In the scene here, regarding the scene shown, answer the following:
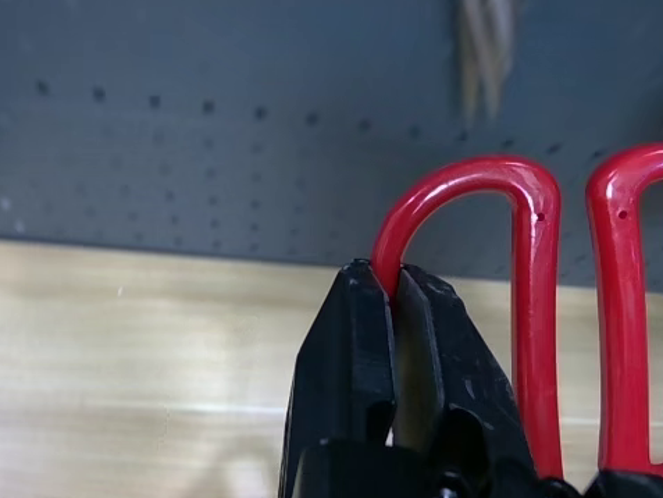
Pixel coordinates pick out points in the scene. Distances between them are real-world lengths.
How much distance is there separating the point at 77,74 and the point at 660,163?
8.43 inches

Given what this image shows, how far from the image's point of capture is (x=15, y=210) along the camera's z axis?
30.0 cm

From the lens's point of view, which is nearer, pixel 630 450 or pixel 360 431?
pixel 360 431

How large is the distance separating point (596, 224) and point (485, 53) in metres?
0.141

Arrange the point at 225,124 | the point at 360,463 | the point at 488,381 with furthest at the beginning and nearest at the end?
the point at 225,124
the point at 488,381
the point at 360,463

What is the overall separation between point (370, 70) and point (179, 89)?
8.1 cm

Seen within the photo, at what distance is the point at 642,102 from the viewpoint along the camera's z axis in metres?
0.254

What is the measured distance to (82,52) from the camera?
21.7 cm

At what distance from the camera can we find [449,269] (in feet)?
1.211

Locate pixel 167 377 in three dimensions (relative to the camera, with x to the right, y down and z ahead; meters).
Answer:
(-0.100, 0.078, 0.335)

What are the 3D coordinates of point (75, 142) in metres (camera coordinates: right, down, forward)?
(-0.119, -0.050, 0.259)

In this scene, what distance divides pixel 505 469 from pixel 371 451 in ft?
0.060

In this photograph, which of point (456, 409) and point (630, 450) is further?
point (630, 450)

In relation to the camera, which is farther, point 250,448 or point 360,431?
point 250,448

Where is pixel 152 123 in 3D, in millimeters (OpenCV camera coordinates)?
(-81, -57, 251)

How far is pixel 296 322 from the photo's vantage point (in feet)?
1.166

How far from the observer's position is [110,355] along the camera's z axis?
341mm

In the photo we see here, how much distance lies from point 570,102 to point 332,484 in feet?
0.791

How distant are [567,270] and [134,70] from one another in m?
0.305

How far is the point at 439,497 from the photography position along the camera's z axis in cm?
6.3

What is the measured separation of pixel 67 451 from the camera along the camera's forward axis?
31.0 cm

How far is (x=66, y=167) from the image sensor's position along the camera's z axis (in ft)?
0.896

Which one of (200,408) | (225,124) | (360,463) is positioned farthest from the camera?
(200,408)
